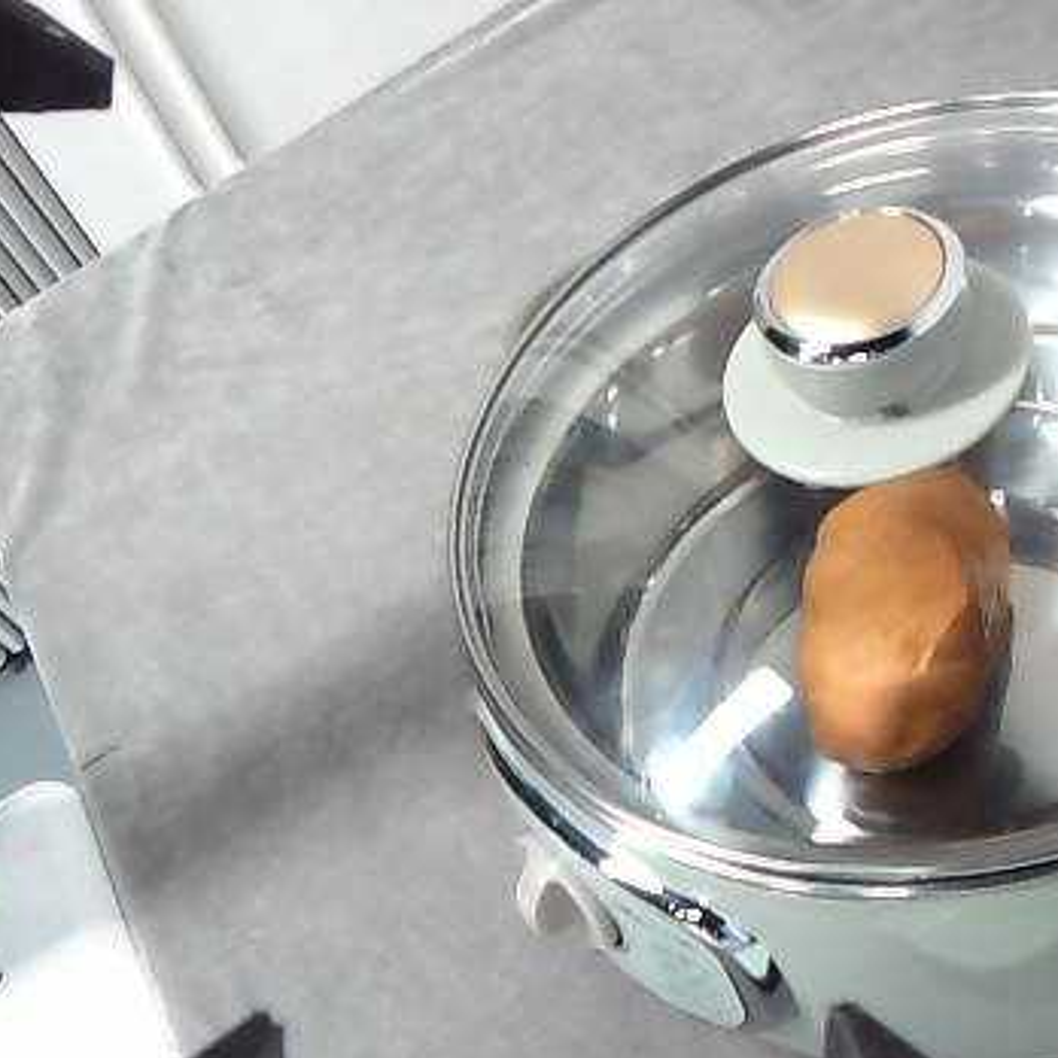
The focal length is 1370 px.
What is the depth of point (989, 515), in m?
0.387
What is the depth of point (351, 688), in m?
0.545
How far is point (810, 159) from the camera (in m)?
0.403
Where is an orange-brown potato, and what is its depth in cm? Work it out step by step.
Location: (904, 615)
Opposite edges: (804, 618), (1007, 618)
Span in the image = 1007 − 804 = 203 px
Real span ≈ 5.6 cm
Depth = focal length × real span ÷ span in the image = 1370 × 5.6 ÷ 203 = 37.8 cm
